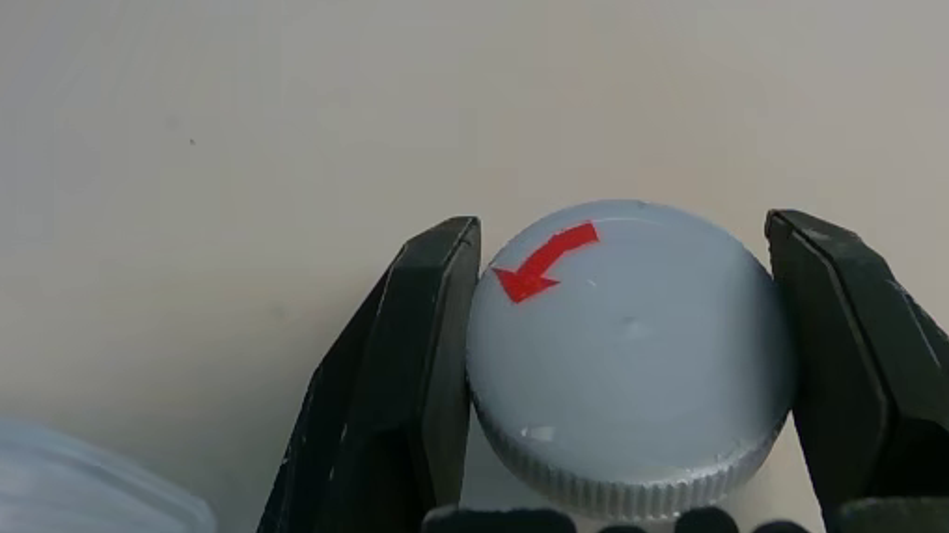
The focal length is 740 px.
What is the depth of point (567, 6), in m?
0.223
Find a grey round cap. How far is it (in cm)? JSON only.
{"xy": [634, 369], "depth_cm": 10.1}
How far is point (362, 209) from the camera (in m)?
0.177
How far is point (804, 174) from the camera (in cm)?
17.0
